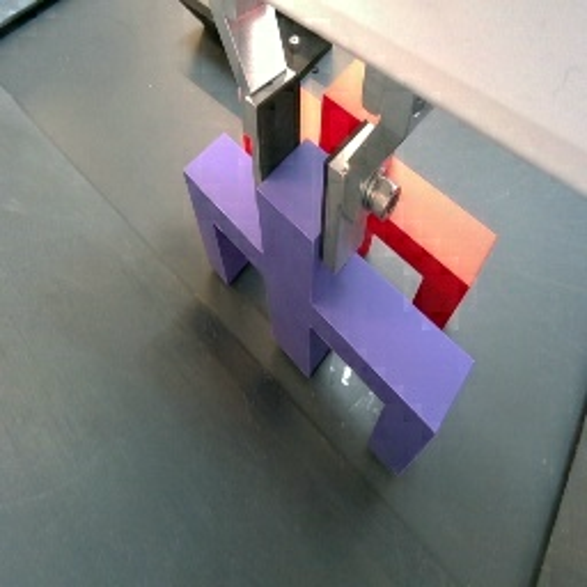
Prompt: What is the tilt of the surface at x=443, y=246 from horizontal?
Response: Roughly 1°

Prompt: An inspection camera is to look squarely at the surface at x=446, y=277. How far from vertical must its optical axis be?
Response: Roughly 88°

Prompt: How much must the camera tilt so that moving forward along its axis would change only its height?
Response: Roughly 30°

